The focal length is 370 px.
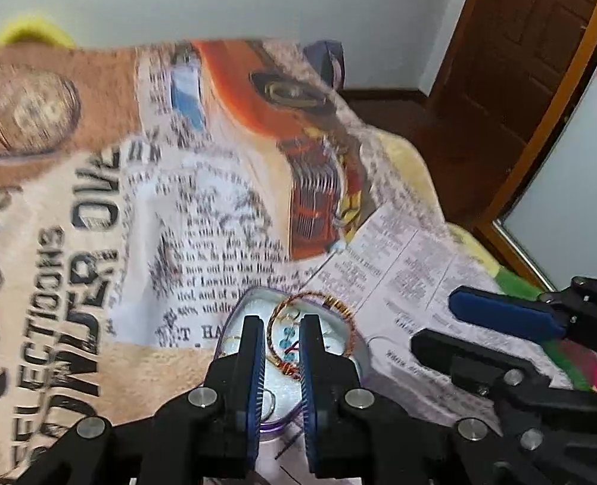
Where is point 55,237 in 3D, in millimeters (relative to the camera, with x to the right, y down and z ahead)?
(-192, -3, 245)

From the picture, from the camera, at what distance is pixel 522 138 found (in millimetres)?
1570

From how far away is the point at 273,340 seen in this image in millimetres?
230

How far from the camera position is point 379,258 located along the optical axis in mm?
324

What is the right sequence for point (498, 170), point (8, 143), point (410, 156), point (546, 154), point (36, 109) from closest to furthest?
point (8, 143), point (36, 109), point (410, 156), point (546, 154), point (498, 170)

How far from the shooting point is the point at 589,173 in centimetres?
86.8

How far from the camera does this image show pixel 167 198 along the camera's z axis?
28.4cm

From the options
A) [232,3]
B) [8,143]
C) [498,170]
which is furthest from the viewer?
[498,170]

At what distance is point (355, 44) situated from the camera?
1.60m

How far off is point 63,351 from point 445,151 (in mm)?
1935

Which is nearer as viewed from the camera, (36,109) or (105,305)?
(105,305)

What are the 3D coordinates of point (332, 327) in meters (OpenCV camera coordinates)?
(0.023, 0.057, 0.242)

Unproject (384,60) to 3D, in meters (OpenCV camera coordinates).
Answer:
(0.475, -0.984, 1.779)

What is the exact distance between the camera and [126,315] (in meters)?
0.22

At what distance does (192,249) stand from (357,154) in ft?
0.89

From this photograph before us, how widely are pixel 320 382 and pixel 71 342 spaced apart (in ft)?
0.60

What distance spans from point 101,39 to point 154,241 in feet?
3.84

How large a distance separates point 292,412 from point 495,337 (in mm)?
198

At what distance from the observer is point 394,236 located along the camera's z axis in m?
0.35

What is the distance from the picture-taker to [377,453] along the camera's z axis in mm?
62

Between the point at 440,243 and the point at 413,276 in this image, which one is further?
the point at 440,243

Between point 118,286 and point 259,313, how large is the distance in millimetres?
100

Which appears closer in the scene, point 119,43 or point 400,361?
point 400,361
